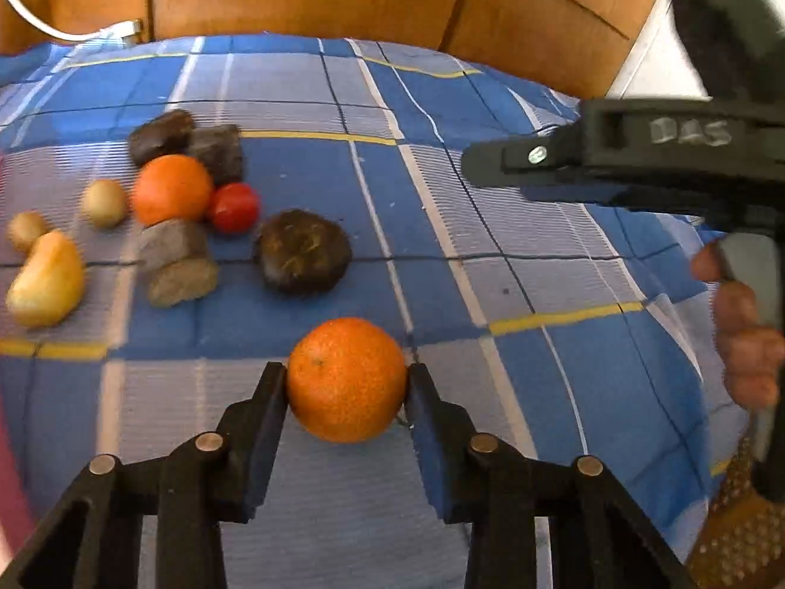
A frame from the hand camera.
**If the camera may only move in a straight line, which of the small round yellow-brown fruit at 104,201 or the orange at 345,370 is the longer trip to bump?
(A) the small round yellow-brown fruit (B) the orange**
A

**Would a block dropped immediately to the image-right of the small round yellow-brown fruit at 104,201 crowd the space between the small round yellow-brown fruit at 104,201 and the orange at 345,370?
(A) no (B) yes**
B

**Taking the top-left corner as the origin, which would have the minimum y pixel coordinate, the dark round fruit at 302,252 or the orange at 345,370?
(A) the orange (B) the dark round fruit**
B

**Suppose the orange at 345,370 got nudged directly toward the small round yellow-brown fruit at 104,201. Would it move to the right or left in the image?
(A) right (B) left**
B

